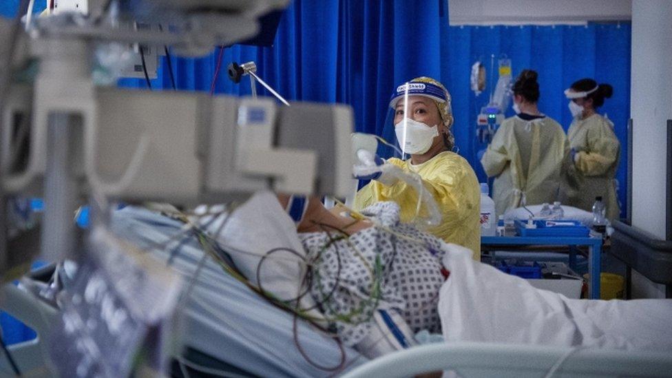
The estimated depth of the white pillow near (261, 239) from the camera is eleven feet.
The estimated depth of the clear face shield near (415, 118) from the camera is sixteen feet.
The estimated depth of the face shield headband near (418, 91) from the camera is sixteen feet.
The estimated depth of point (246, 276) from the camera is eleven feet.
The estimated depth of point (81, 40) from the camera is eight feet.
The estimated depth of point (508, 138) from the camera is twenty-three feet.
